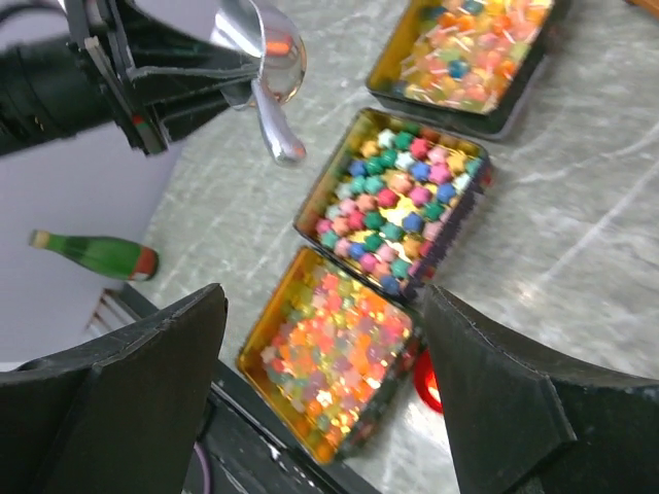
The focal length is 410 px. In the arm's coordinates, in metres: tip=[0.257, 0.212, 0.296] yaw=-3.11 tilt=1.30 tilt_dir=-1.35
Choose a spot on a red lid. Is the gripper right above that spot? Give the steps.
Red lid: at (424, 375)
Going straight down, the gripper lands at: (505, 357)
Offset right in the picture: about -0.074 m
Offset up in the picture: about -0.014 m
Picture right, in the arm's axes = (cos(yaw), sin(yaw)) = (cos(-3.11), sin(-3.11)) = (-1.000, -0.032)
Picture up, in the arm's axes = (-sin(yaw), cos(yaw)) = (0.032, -1.000)
Move = offset right * picture right + offset up * picture up = -0.074 * (-1.000, -0.032) + (-0.014) * (0.032, -1.000) = (0.074, 0.016) m
New position = tip + move = (0.257, 0.212) + (0.074, 0.016) = (0.331, 0.228) m
Distance to move = sqrt(0.074^2 + 0.016^2) = 0.076 m
Lined up (within 0.02 m)? 0.076 >= 0.02, so no
